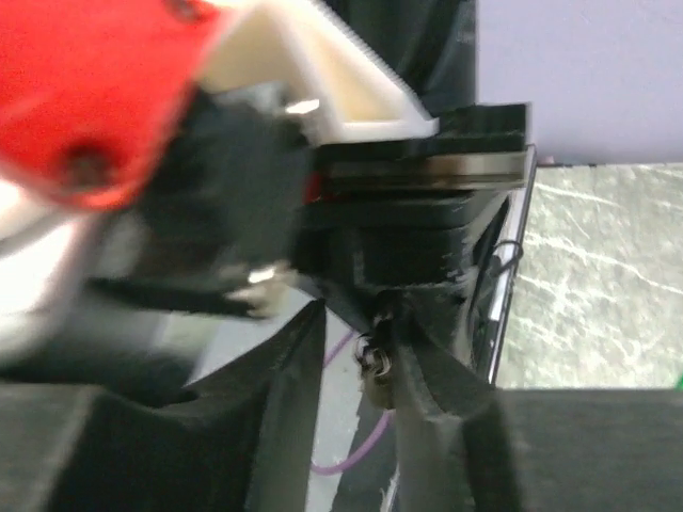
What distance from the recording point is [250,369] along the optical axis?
91 mm

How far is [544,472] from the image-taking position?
0.097 ft

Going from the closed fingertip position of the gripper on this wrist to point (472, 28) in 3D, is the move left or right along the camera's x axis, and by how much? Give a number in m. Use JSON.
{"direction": "right", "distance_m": 0.027}

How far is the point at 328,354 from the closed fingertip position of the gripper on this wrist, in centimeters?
41.3

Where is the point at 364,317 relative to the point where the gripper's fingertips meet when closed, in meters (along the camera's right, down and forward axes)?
(0.002, 0.001, -0.003)

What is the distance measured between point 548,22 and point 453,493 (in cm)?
56.2

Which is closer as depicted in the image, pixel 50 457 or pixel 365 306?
pixel 50 457

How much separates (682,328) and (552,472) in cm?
49.5

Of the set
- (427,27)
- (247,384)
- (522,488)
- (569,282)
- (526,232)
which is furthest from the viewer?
(526,232)

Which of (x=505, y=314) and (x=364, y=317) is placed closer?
(x=364, y=317)

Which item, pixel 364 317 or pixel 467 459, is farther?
pixel 364 317

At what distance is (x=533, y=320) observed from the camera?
1.566 ft

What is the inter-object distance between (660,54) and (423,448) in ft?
1.878

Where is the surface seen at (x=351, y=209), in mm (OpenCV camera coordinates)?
(2, -9, 91)

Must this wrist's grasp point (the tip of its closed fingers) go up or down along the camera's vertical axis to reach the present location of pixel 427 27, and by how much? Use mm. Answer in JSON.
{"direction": "up", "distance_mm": 70}

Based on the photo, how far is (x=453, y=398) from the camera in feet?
0.238

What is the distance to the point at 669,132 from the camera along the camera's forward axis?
521mm

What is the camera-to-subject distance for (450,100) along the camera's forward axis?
0.361ft

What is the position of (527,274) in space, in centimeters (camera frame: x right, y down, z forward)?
(21.2, 2.1, 51.2)

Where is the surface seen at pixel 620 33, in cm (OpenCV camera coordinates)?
(29.7, -23.7, 46.7)

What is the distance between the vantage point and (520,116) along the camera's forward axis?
0.087m

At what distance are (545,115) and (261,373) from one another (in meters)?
0.597

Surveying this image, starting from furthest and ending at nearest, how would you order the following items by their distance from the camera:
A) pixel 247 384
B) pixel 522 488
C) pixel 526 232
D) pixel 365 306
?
pixel 526 232, pixel 365 306, pixel 247 384, pixel 522 488

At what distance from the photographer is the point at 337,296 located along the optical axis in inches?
5.31

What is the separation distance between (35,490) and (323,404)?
50.4 centimetres

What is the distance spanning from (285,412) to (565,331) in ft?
1.437

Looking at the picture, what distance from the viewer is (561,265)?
1.648ft
